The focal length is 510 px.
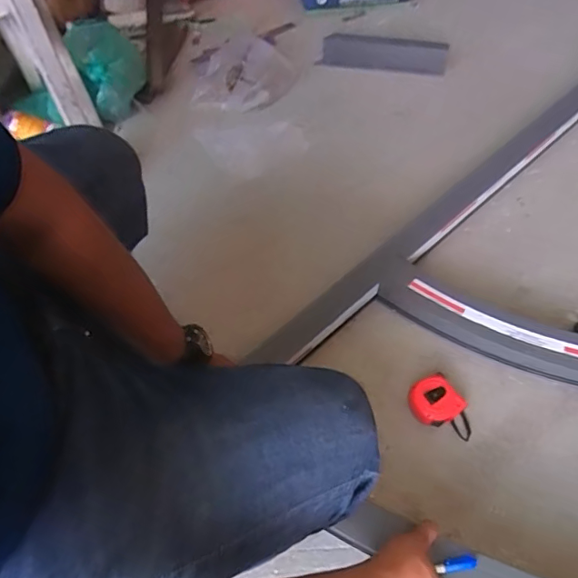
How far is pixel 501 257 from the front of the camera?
3.228 ft

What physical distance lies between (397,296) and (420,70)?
0.692 meters

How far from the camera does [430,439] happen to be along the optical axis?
77.0 centimetres

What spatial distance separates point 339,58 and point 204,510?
119.5cm

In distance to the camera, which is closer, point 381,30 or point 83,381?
point 83,381

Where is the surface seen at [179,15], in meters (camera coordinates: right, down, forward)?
(-0.279, -0.699, 1.412)

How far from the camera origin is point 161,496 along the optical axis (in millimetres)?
400

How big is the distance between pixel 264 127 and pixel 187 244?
32.5 cm

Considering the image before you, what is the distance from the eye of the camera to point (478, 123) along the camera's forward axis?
129.1 cm

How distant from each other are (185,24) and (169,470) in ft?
4.304

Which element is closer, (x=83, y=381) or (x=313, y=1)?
(x=83, y=381)

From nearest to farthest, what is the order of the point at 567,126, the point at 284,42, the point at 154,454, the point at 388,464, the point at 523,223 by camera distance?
the point at 154,454
the point at 388,464
the point at 523,223
the point at 567,126
the point at 284,42

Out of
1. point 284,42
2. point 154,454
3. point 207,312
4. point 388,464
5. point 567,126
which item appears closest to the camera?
point 154,454

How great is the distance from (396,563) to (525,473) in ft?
1.140

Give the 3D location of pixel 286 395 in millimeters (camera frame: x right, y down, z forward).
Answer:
(-2, 102, 478)

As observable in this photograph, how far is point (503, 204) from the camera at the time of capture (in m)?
1.056

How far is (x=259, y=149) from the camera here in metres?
1.133

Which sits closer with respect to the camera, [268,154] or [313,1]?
[268,154]

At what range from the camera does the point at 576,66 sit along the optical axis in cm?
125.9

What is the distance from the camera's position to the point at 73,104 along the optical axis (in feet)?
3.027

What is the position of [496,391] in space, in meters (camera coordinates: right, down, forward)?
(0.335, 0.166, 0.798)

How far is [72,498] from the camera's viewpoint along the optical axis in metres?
0.390

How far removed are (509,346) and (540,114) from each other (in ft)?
2.398
